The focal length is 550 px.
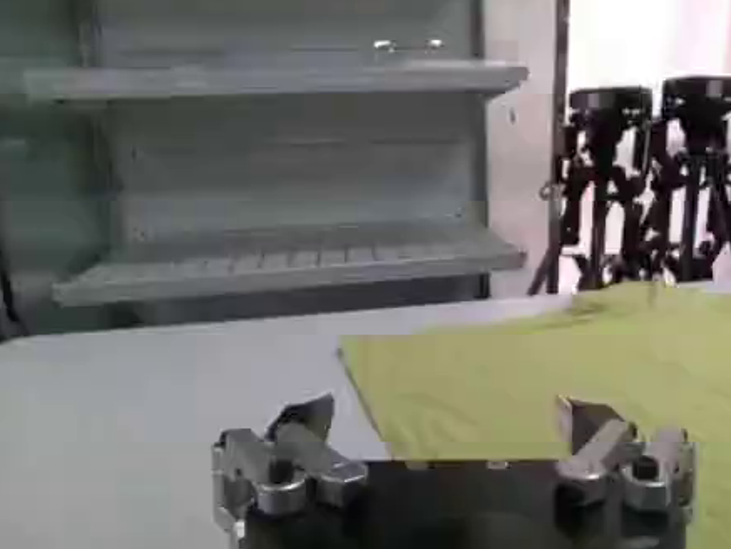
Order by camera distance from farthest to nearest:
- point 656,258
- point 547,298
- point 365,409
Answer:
1. point 656,258
2. point 547,298
3. point 365,409

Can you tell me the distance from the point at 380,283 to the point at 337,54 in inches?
22.66

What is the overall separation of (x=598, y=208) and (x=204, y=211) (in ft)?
3.082

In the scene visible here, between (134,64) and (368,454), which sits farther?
(134,64)

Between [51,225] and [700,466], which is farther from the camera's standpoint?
[51,225]

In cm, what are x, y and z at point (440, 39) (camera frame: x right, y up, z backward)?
(19.2, 59.1, -137.3)

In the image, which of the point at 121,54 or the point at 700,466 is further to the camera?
the point at 121,54

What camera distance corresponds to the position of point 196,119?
133.9 cm

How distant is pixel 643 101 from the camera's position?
3.551ft

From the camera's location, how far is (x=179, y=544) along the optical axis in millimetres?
304

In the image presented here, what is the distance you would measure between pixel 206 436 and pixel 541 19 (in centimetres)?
139.2

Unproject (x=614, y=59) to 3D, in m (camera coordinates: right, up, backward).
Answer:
(0.750, 0.646, -1.593)

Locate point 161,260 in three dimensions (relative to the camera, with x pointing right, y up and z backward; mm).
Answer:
(-426, 30, -1202)

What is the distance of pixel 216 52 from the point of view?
1335 mm

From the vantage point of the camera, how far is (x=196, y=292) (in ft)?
3.522

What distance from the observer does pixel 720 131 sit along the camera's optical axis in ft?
4.126

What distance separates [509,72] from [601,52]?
0.751 m

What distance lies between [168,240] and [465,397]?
3.628 feet

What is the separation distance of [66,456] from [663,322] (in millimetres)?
551

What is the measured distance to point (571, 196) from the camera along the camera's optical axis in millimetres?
1344

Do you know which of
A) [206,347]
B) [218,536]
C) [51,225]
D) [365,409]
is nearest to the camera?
[218,536]

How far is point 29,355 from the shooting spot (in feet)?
1.887

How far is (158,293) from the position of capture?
3.502 ft
